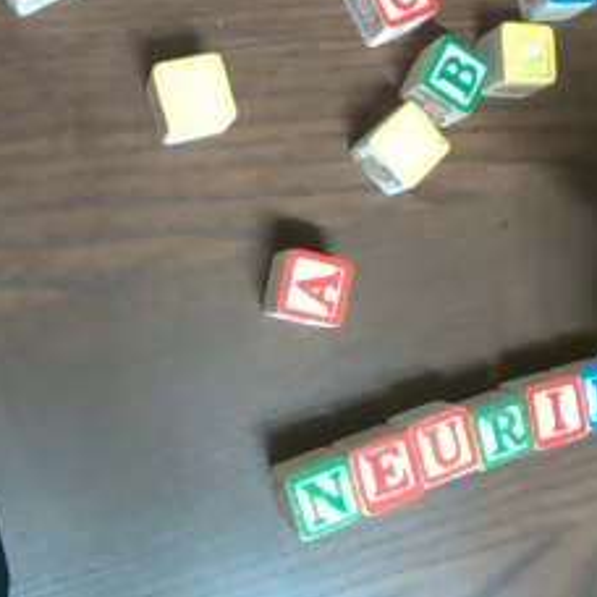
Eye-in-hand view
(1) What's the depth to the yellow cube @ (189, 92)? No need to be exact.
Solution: The camera is 36 centimetres from the yellow cube @ (189, 92).
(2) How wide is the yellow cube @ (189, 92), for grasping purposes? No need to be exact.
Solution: It's about 3 centimetres across.
